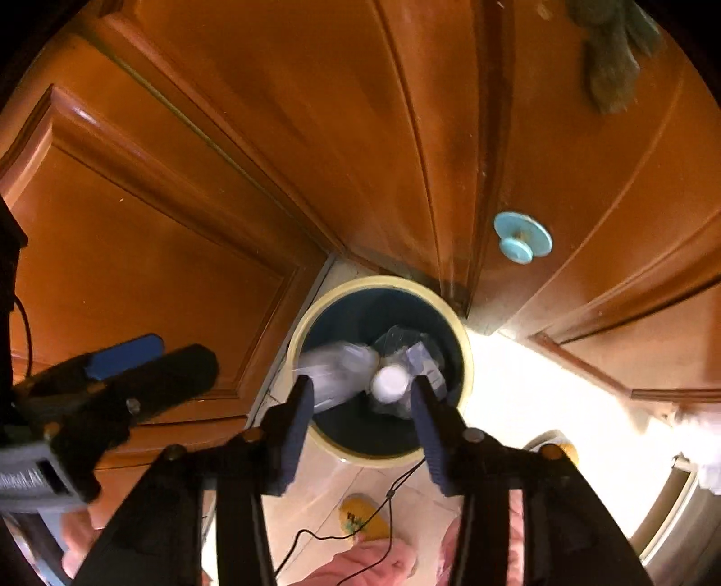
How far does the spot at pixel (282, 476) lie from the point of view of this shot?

roughly 0.069 meters

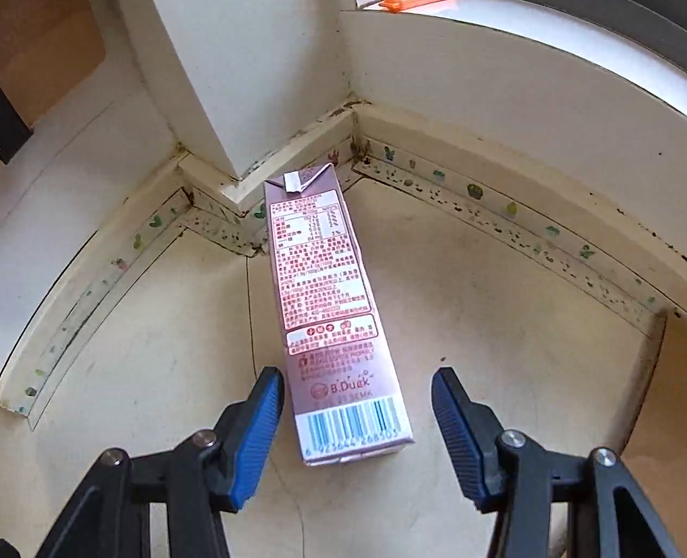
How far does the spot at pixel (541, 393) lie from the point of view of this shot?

roughly 0.135 meters

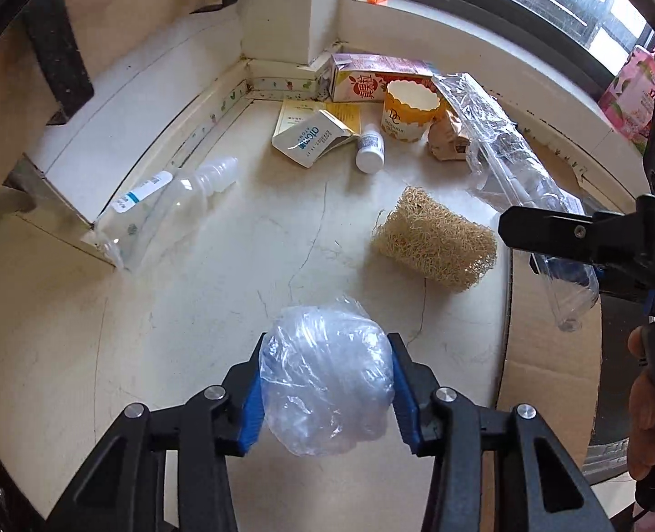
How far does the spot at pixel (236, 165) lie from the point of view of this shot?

roughly 0.225 meters

